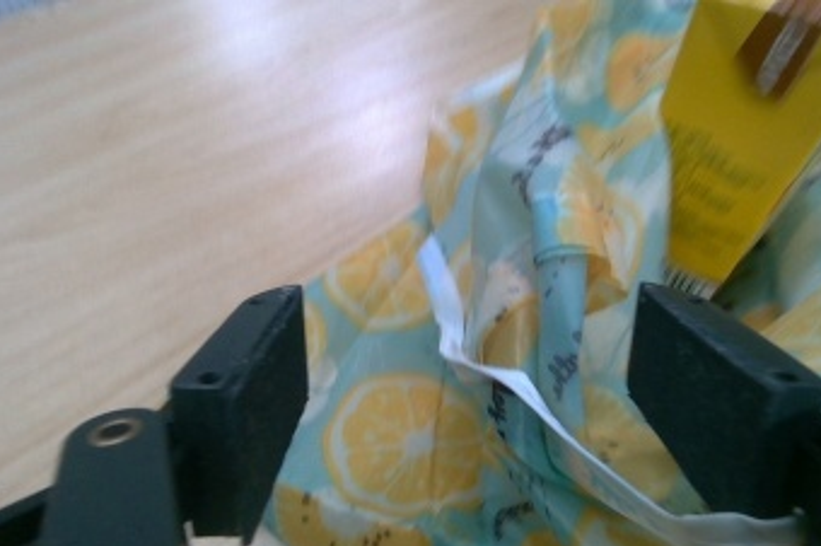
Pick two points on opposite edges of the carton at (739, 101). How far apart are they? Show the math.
Real size ≈ 4.2 cm
Edges: (676, 55), (811, 153)
Size in the image = √((811 - 676)² + (153 - 55)²) = 167 px
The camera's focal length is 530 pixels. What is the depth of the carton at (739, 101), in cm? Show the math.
Depth = focal length · real size / size in the image = 530 · 4.2 / 167 = 13.3 cm
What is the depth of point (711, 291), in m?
0.178
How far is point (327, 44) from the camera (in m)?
0.322
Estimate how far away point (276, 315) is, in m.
0.088
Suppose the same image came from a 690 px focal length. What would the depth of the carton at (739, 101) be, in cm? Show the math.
Depth = focal length · real size / size in the image = 690 · 4.2 / 167 = 17.4 cm
